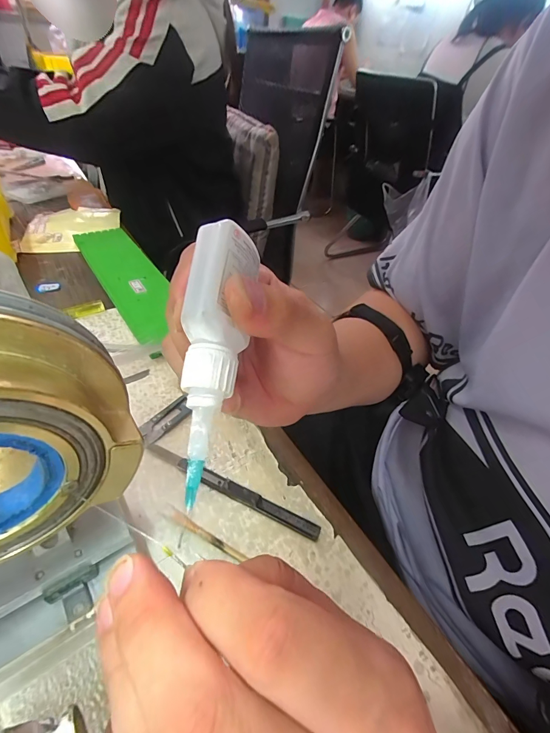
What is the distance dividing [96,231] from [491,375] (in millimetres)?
620

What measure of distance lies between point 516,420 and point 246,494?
0.669 feet

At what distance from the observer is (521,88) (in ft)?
0.68

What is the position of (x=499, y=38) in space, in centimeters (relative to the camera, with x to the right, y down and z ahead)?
(81.7, -119.2, 125.2)

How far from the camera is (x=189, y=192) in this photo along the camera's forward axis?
2.679 feet

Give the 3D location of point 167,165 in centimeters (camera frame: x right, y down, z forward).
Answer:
(-22.4, -42.2, 72.2)

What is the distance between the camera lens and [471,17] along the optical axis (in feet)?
4.06

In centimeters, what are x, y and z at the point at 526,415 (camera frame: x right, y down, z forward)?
(17.2, 3.4, 23.6)

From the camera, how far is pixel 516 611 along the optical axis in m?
0.22

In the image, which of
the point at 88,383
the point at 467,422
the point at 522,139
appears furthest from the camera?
the point at 467,422

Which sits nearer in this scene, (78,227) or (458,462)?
(458,462)

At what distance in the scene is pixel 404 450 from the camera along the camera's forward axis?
0.34 metres

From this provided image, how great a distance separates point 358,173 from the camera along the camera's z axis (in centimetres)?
169.2

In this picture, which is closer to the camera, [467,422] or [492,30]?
[467,422]

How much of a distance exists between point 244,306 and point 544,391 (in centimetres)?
21.2

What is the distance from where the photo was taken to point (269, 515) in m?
0.27

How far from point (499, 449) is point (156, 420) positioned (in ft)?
0.94

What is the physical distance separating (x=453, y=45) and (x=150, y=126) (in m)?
1.38

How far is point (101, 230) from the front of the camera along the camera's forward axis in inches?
23.48

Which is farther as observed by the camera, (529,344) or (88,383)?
(529,344)

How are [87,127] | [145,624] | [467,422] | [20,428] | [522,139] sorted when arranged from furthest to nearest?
1. [87,127]
2. [467,422]
3. [522,139]
4. [20,428]
5. [145,624]

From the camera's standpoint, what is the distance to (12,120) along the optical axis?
20.25 inches

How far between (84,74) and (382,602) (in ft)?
2.41
